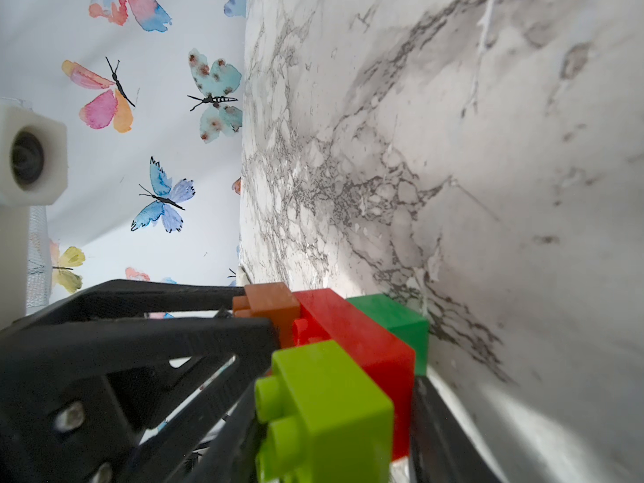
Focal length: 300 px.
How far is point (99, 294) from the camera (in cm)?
14.3
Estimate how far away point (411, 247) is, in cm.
11.7
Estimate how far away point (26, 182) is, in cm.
10.0
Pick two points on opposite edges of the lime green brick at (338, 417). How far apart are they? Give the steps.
Real size ≈ 3.2 cm
Edges: (257, 417), (392, 417)
Size in the image = 392 − 257 = 135 px
